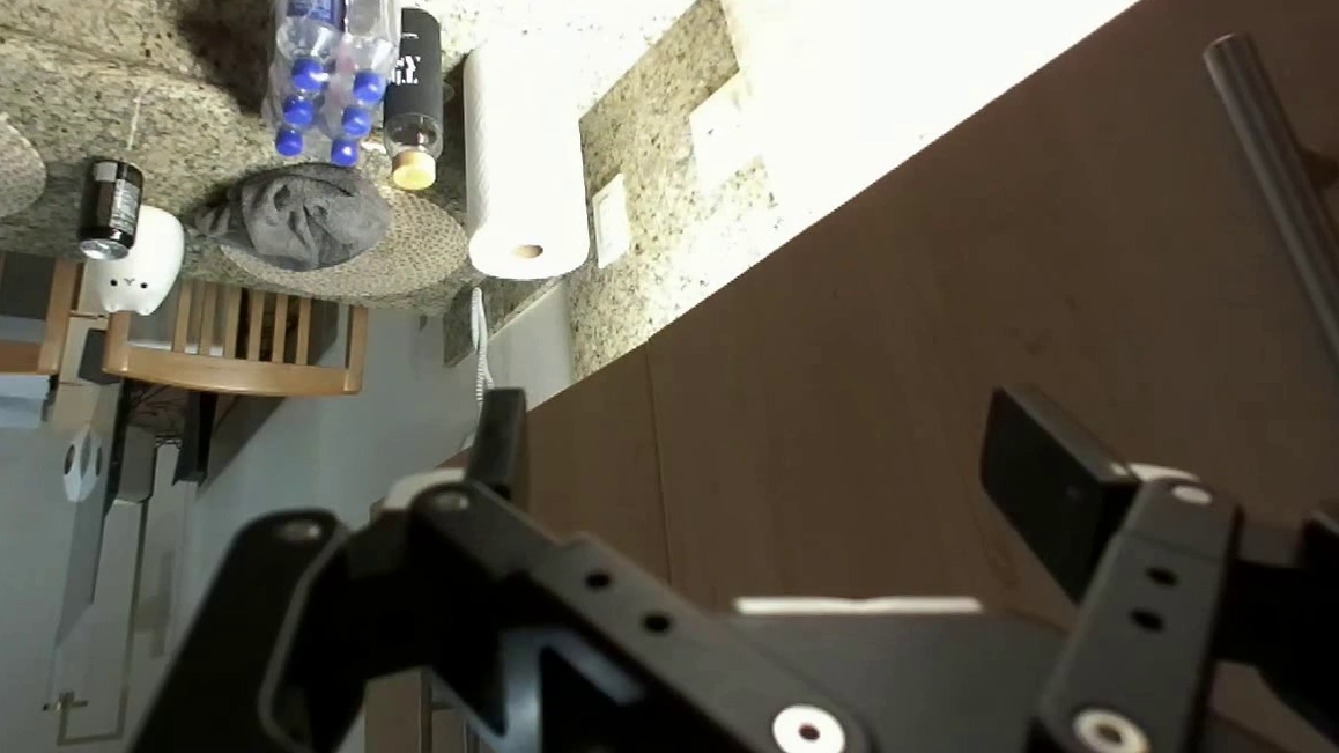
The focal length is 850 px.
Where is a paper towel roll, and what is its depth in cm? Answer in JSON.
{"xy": [524, 163], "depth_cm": 107.7}
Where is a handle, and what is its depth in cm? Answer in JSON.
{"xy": [1275, 175], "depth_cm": 28.2}
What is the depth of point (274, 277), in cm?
143.0
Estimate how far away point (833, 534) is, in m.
0.41
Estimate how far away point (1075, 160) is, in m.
0.34
